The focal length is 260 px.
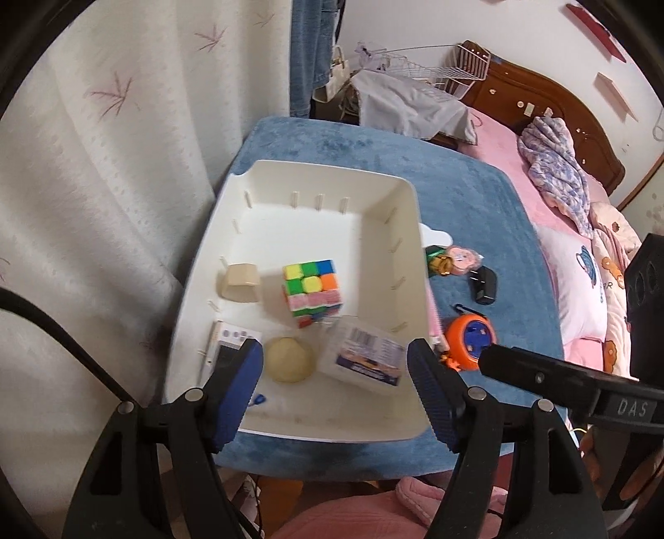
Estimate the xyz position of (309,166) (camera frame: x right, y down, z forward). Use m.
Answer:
(-0.030, -0.146, 0.313)

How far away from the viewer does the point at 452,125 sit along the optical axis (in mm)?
831

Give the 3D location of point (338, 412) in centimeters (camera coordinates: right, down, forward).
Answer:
(0.7, 15.4, 26.3)

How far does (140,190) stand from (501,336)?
552mm

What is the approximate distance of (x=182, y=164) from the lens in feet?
0.876

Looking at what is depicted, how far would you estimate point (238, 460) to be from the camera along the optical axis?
221 millimetres

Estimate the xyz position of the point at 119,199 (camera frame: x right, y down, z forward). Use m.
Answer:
(-0.253, -0.093, 0.215)

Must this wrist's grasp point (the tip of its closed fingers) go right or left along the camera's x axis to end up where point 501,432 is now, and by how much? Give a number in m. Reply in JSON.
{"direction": "right", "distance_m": 0.051}

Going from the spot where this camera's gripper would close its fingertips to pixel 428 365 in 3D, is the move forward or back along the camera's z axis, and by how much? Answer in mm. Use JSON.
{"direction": "back", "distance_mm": 39}

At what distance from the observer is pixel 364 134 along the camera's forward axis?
50.2 cm

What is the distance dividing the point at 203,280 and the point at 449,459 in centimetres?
37.3

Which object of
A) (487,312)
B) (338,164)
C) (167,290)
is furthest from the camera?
(338,164)

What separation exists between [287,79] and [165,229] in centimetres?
44.5

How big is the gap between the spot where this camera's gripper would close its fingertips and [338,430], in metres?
0.148

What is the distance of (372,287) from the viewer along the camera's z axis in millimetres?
337

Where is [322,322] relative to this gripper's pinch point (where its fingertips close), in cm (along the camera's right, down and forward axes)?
(-1.1, 2.0, 17.7)

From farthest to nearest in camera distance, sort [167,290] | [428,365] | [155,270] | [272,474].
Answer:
[167,290] → [155,270] → [272,474] → [428,365]

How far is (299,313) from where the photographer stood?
26.4 cm

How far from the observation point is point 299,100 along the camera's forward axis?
2.072ft

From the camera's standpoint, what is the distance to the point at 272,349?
27.1cm

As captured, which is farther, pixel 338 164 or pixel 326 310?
pixel 338 164

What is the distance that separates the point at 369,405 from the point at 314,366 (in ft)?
0.261

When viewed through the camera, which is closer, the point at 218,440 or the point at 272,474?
the point at 218,440

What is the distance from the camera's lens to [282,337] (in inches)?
11.54

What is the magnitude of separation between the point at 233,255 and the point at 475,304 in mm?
365

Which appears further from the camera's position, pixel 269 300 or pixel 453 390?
pixel 269 300

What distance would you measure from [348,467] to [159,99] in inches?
18.09
